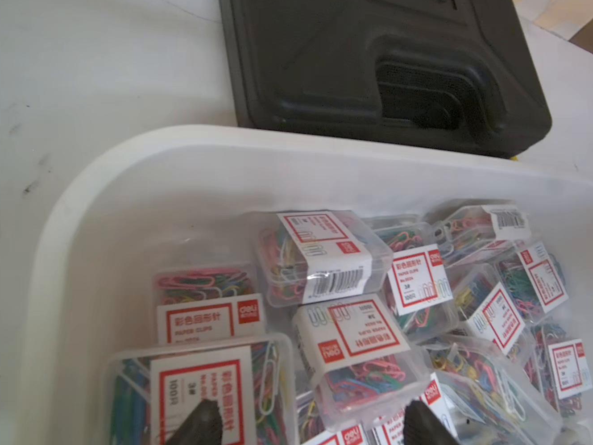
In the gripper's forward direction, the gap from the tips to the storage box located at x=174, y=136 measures five centimetres.
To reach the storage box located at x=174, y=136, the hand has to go left.
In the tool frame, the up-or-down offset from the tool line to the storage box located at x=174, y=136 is seven centimetres up.
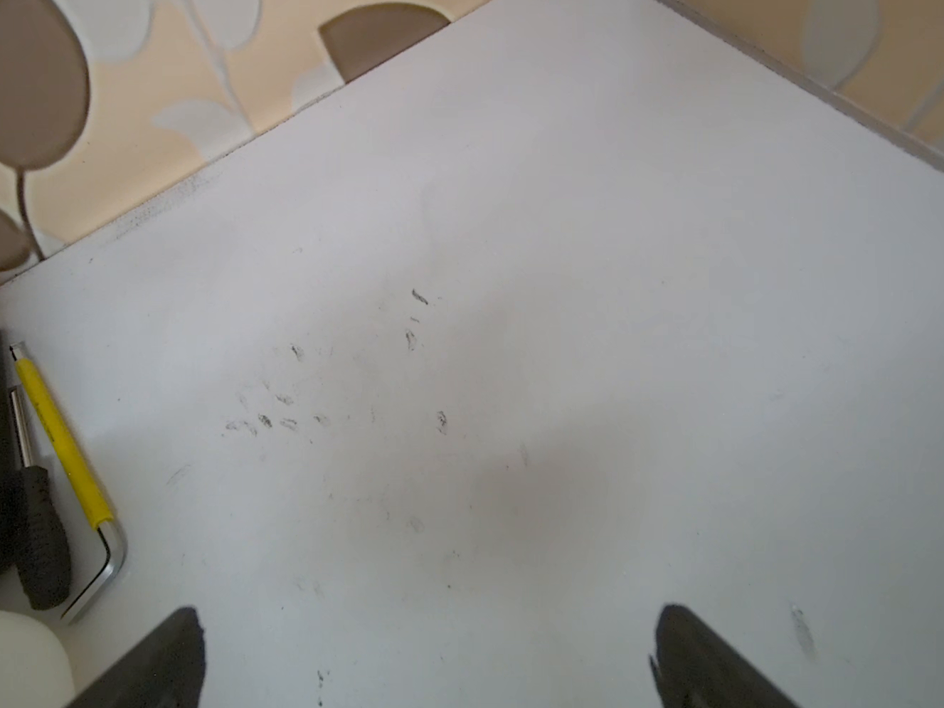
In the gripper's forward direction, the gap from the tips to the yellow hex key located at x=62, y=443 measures fifteen centimetres.
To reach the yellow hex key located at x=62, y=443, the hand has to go left.
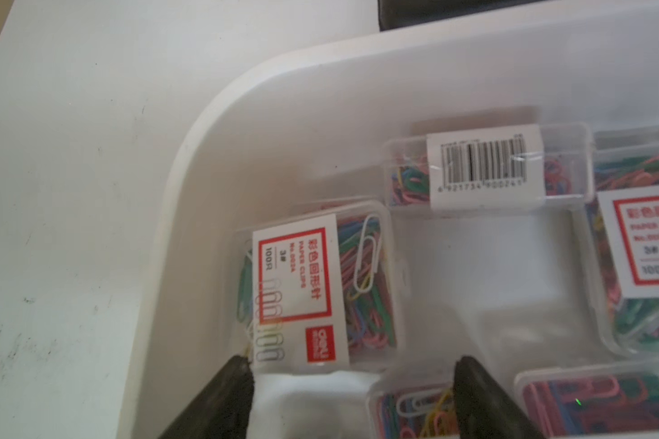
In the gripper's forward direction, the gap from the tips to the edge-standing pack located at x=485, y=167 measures three centimetres.
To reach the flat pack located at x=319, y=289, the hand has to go left.
